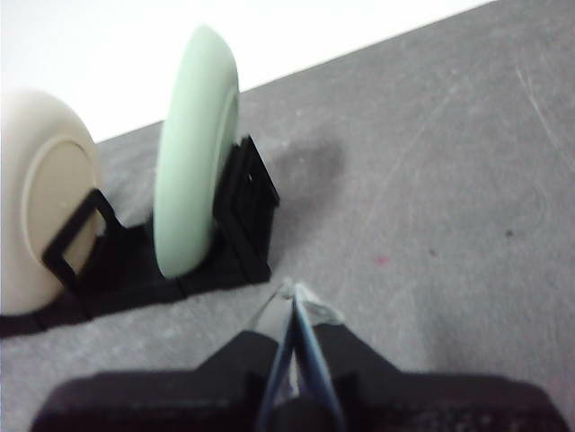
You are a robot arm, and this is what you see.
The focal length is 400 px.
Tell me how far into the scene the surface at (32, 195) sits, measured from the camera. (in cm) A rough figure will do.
32 centimetres
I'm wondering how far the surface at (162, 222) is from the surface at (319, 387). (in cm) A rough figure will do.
19 centimetres
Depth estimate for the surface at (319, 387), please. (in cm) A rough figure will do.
9 centimetres
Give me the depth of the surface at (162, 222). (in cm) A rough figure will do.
25 centimetres
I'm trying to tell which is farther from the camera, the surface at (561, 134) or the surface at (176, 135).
The surface at (561, 134)
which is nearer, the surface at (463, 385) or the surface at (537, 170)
The surface at (463, 385)
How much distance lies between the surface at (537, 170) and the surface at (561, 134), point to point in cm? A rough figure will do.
5 centimetres
